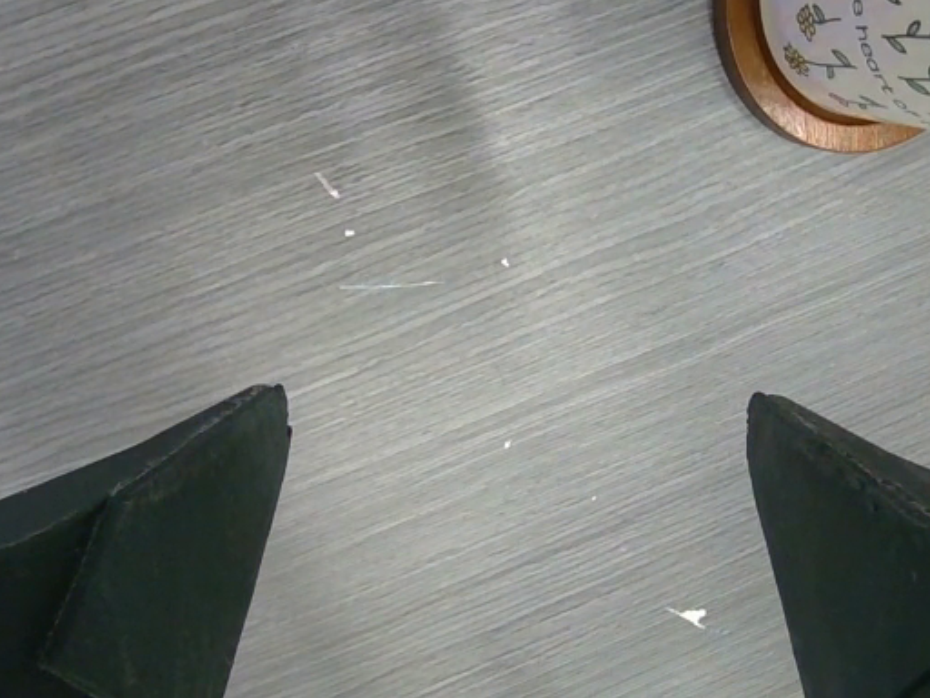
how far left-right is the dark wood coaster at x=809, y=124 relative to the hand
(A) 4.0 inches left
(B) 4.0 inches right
B
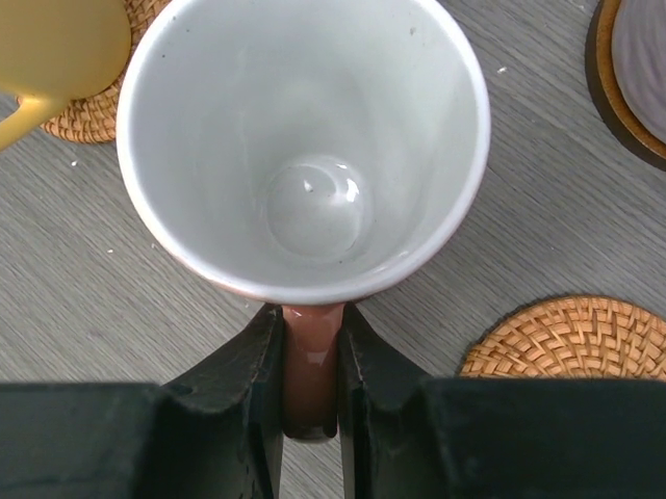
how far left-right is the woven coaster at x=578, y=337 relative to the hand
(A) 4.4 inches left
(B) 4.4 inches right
B
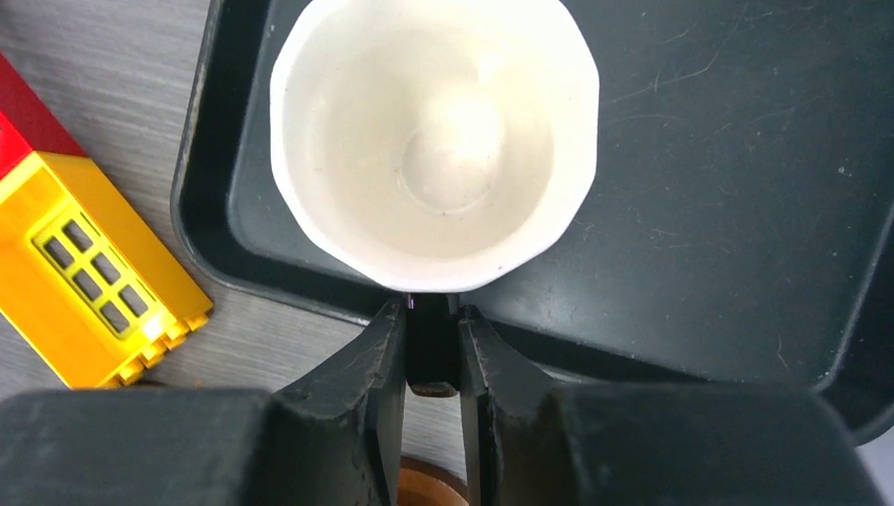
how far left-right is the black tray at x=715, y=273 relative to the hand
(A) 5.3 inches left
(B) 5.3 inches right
B
